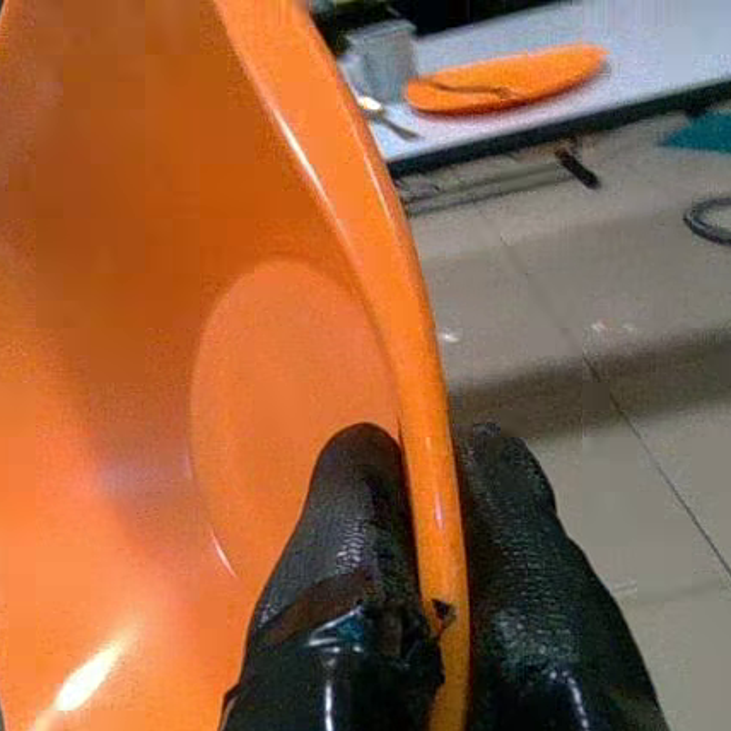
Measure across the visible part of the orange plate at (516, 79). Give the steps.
Actual size ≈ 21.2 cm
Endpoints: (408, 102), (601, 63)
Size in pixels = √((601 − 408)² + (102 − 63)²) = 197 px
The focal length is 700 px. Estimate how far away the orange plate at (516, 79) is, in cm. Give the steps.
Distance = focal length × actual size / size in pixels = 700 × 21.2 / 197 = 75.3 cm
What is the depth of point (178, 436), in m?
0.184
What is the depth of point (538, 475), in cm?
8.0
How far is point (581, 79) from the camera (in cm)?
72.9
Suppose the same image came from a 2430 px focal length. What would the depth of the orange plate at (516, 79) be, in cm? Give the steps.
Distance = focal length × actual size / size in pixels = 2430 × 21.2 / 197 = 261.5 cm
